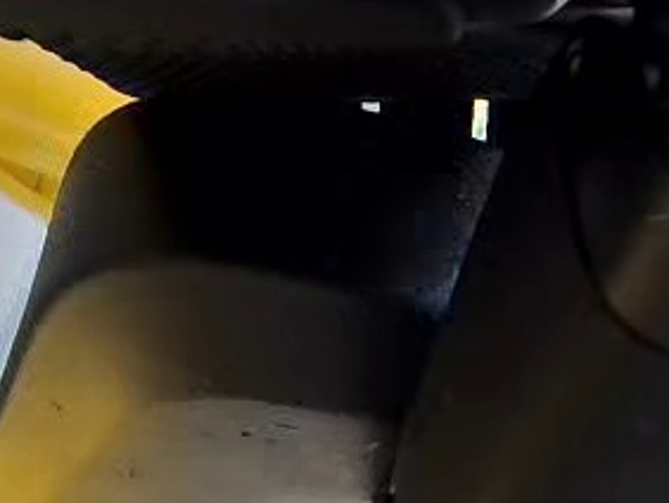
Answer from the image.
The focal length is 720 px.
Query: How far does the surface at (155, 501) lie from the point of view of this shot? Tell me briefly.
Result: Somewhere near 10.7 cm.
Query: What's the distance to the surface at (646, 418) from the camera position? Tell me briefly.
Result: 6.0 cm or so.
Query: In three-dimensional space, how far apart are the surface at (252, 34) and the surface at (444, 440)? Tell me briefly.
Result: Roughly 4.6 cm.
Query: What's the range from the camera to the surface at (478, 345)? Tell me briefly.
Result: It's about 7.1 cm away.
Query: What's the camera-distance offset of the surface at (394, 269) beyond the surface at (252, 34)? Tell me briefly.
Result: Around 2.9 cm, I think.
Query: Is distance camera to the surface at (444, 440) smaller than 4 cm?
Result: nope
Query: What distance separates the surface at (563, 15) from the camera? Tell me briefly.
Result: The camera is 6.3 cm from the surface at (563, 15).
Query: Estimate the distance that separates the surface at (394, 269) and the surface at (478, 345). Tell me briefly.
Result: Looks like 2.3 cm.
